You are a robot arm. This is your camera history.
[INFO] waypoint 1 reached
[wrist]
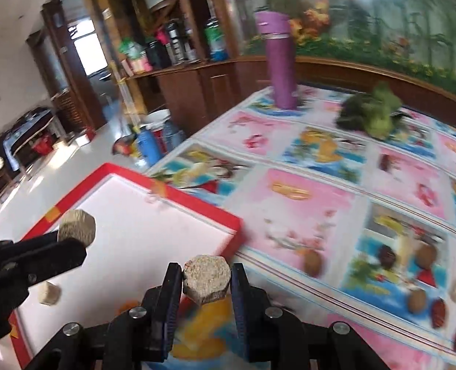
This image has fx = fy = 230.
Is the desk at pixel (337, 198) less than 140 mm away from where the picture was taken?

no

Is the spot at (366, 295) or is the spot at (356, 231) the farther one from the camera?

the spot at (356, 231)

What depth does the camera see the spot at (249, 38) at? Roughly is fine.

1211 mm

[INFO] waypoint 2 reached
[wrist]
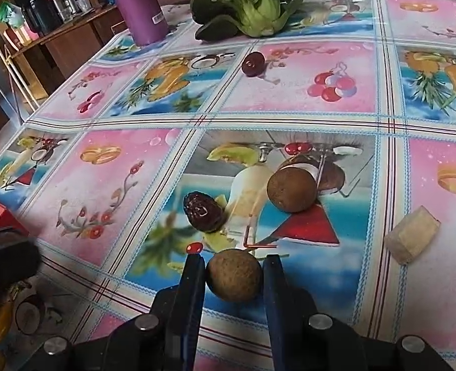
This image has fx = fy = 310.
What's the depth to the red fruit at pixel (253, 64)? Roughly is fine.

265 mm

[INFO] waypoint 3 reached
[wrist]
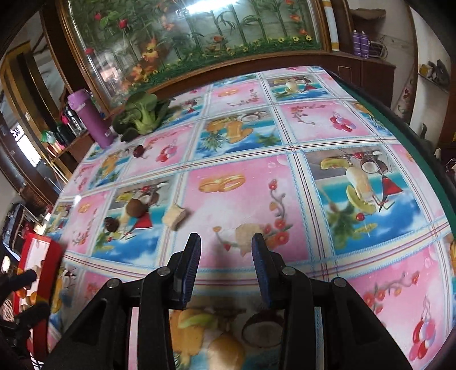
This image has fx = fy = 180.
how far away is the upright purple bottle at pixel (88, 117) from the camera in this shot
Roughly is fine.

364 mm

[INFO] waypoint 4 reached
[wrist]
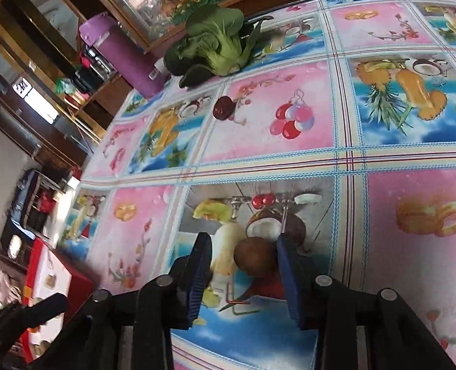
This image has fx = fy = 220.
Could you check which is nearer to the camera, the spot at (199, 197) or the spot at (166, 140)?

the spot at (199, 197)

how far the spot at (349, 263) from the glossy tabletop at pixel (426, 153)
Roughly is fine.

91 mm

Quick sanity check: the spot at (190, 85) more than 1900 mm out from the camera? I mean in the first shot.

no

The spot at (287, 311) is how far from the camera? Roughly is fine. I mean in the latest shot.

108 mm

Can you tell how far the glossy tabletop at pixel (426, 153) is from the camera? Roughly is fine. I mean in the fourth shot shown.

101 mm

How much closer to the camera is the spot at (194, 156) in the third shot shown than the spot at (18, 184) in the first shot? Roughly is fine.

2175 mm

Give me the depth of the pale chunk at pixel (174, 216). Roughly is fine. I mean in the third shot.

169 mm

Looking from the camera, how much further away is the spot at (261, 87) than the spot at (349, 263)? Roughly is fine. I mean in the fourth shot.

122 mm

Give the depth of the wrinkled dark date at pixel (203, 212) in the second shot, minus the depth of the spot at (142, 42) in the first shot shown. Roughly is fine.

-1506 mm

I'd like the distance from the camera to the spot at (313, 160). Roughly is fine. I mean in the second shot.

181 mm

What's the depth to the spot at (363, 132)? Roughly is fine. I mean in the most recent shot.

135 mm

